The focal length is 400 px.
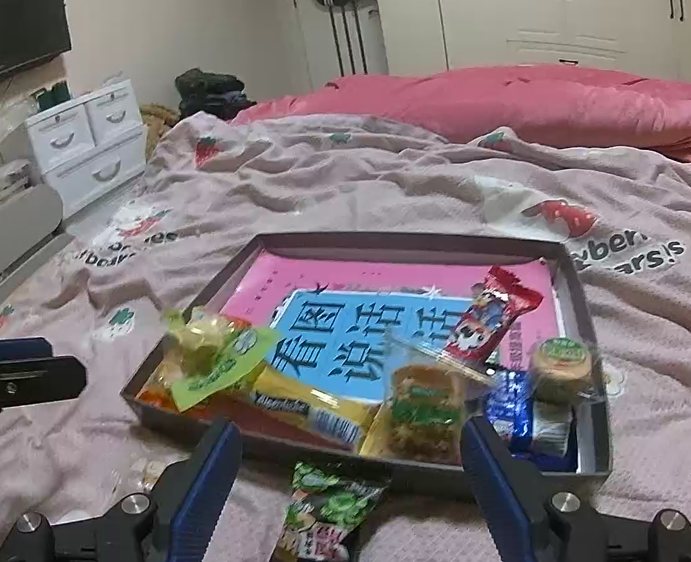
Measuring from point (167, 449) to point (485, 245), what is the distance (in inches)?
11.99

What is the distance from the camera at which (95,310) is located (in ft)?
1.317

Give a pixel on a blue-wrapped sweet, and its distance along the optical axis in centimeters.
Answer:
[513,404], 19.2 centimeters

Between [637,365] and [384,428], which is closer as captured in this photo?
[384,428]

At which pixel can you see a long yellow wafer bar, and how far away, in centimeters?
[307,404], 21.2 centimeters

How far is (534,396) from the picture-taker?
0.620 feet

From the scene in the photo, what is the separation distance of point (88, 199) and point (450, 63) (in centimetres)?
220.5

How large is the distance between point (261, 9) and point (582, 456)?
3.427 meters

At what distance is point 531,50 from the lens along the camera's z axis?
2.011 m

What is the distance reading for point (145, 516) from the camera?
0.064m

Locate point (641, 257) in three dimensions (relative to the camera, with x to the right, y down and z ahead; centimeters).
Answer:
(26.4, -2.8, 28.4)

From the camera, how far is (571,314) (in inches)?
10.40

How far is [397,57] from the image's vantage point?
92.20 inches

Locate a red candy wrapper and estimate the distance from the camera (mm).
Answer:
(494,313), 218 mm

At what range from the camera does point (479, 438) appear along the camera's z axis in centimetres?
9.8

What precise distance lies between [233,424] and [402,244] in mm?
283

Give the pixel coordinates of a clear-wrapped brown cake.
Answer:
[423, 409]

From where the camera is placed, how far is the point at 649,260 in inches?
10.98

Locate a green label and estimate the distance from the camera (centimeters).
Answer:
(562, 362), 18.1 centimeters

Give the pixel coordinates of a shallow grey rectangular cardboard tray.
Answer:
[580, 317]

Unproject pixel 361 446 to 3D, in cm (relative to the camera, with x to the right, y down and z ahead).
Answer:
(0.8, 8.9, 20.1)

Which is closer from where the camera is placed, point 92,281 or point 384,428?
point 384,428

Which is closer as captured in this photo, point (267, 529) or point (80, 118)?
point (267, 529)
